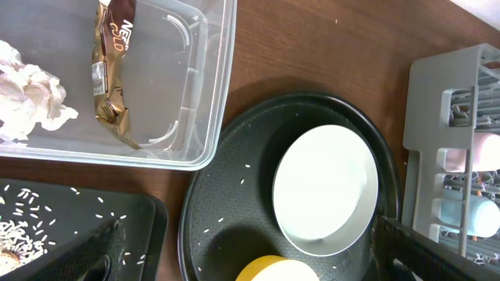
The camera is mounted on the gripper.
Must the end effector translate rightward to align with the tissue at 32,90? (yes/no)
No.
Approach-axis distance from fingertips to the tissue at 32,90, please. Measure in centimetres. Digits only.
13.4
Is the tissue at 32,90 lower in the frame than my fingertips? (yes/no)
No.
